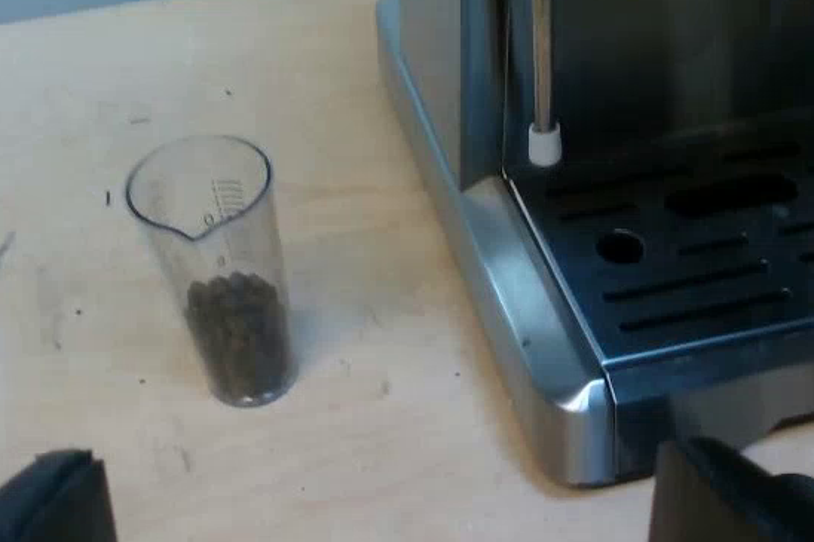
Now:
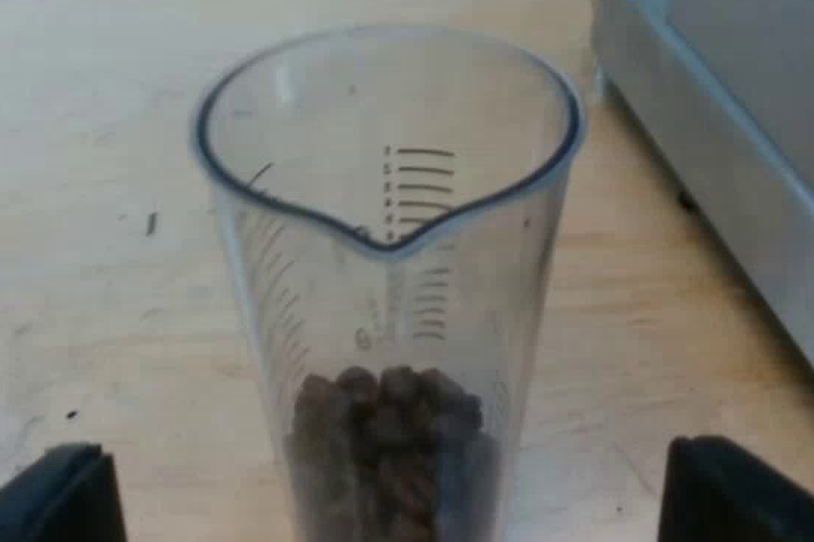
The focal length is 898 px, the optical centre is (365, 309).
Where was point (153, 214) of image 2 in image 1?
[108, 192]
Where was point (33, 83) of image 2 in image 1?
[14, 100]
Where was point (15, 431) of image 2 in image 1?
[49, 323]
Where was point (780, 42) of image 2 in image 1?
[430, 88]
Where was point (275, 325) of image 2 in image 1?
[169, 263]
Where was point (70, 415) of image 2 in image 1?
[77, 312]
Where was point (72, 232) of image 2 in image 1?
[59, 206]
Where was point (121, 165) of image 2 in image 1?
[83, 158]
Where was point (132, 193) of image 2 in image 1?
[93, 177]
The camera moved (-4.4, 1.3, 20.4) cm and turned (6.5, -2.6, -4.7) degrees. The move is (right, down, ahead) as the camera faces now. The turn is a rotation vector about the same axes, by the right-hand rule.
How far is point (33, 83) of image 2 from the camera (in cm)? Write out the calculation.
Match in image 1: (14, 100)
Lens distortion: small
Corrected for the turn = (14, 100) rotated by (-6.5, 2.6, 4.7) degrees = (80, 182)
Disparity in y = 182 - 83 = 99 px
Pixels from centre = 182 - 309 = -127 px
Depth = (focal length × move down - pixels from centre × move ahead) / disparity = (898 × 1.3 - (-127) × 20.4) / 99 = (1167.4 - (-2590.8)) / 99 = 3758.2 / 99 = 38.0 cm
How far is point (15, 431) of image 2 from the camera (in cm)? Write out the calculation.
Match in image 1: (49, 323)
Lens distortion: small
Corrected for the turn = (49, 323) rotated by (-6.5, 2.6, 4.7) degrees = (88, 400)
Disparity in x = 88 - 15 = 73 px
Pixels from centre = 88 - 365 = -277 px
Depth = (focal length × move right - pixels from centre × move ahead) / disparity = (898 × (-4.4) - (-277) × 20.4) / 73 = (-3951.2 - (-5650.8)) / 73 = 1699.6 / 73 = 23.3 cm
